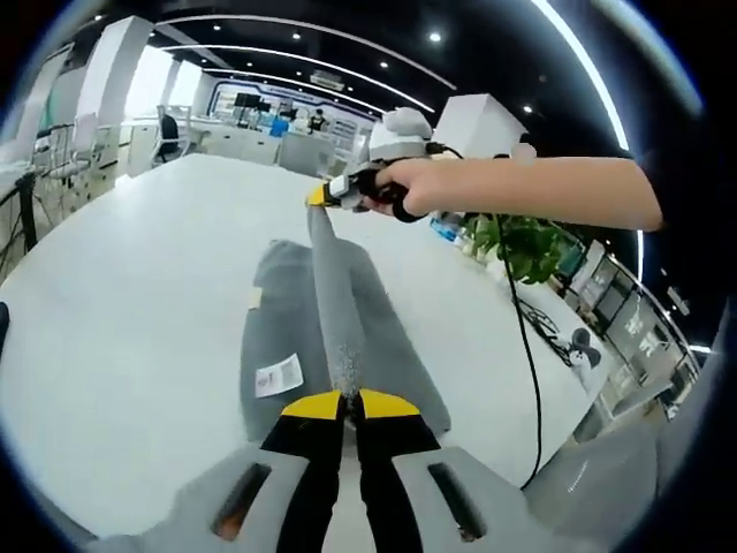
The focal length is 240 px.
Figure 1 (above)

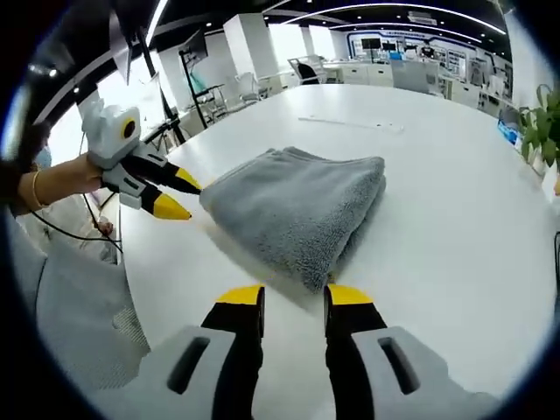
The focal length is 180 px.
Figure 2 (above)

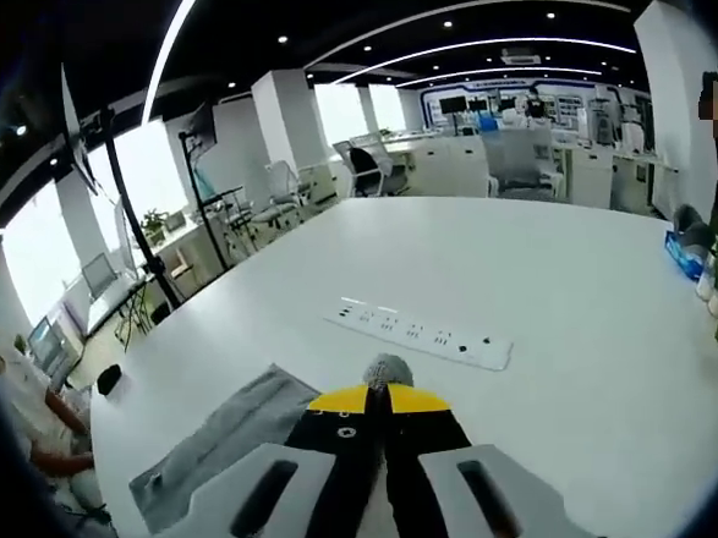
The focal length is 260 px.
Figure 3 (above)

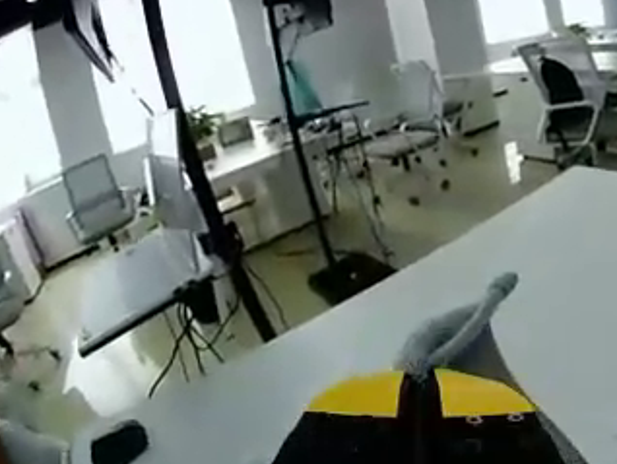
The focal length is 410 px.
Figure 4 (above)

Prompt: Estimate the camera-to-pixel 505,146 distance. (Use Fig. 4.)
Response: 336.1 cm.

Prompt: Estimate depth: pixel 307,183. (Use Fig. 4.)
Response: 186.5 cm.

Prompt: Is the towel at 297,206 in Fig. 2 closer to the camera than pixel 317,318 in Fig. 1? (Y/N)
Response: Y.

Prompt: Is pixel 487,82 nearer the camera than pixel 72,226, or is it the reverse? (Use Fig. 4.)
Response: Pixel 72,226.

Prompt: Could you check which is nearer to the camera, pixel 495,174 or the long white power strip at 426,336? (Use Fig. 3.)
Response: The long white power strip at 426,336.

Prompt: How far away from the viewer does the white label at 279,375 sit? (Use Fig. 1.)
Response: 20.2 cm.

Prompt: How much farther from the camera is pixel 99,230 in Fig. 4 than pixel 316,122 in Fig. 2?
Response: 266.6 cm.

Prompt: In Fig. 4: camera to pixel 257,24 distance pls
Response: 417.9 cm.

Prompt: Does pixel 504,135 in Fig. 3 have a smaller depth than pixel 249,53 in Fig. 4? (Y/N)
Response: Y.

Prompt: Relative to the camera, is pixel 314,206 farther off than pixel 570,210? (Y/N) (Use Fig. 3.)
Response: Y.

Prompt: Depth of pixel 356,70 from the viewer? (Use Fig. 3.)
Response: 441.7 cm.

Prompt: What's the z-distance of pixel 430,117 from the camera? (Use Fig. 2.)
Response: 38.0 cm.

